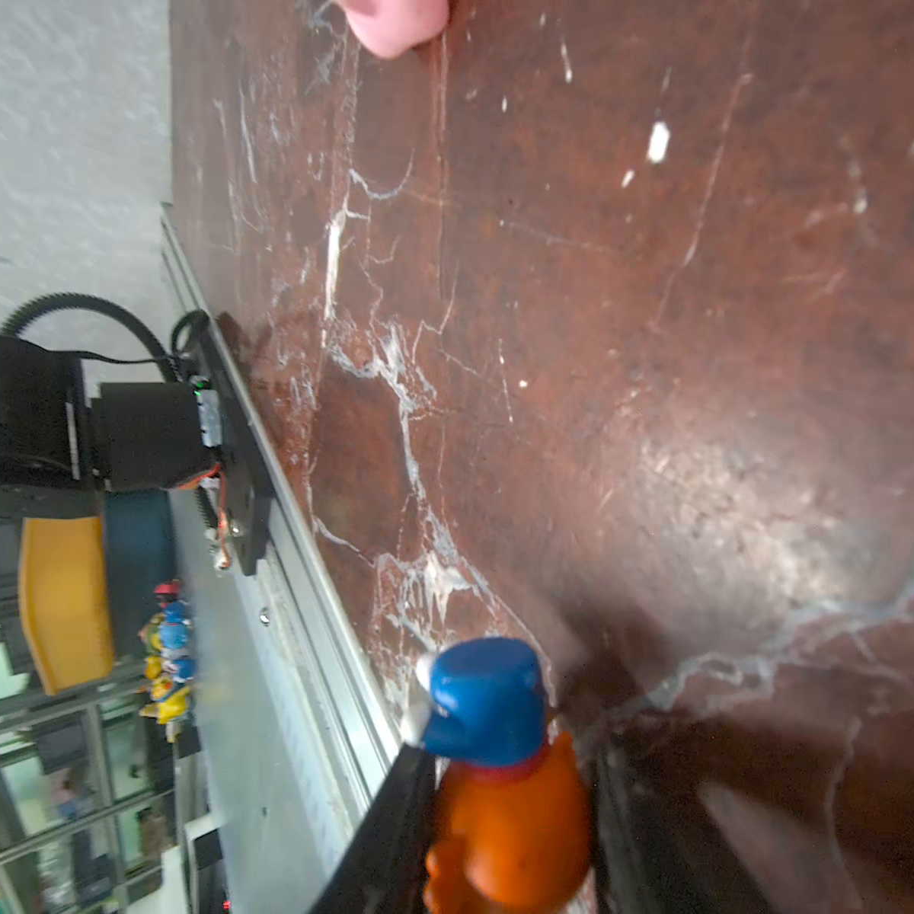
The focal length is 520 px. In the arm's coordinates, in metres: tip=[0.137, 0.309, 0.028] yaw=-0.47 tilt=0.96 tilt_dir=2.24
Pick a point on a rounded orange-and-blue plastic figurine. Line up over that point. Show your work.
Rounded orange-and-blue plastic figurine: at (513, 829)
Where the gripper would land: (583, 710)
Error right in the image ≈ 0.017 m (measured in the arm's xy plane; from this camera angle, the point appears left of the landing spot)
Error up in the image ≈ 0.003 m
Image right, in the arm's axes = (cos(yaw), sin(yaw)) = (cos(-0.47), sin(-0.47)) = (0.892, -0.453)
Image up, in the arm's axes = (-sin(yaw), cos(yaw)) = (0.453, 0.892)
Move = error right * image right + error up * image up = 0.017 * (0.892, -0.453) + 0.003 * (0.453, 0.892) = (0.017, -0.005) m
Goal = tip + move = (0.137, 0.309) + (0.017, -0.005) = (0.154, 0.304) m
Length of the move = sqrt(0.017^2 + (-0.005)^2) = 0.018 m
Already lined up (within 0.02 m)? 0.018 < 0.02, so yes
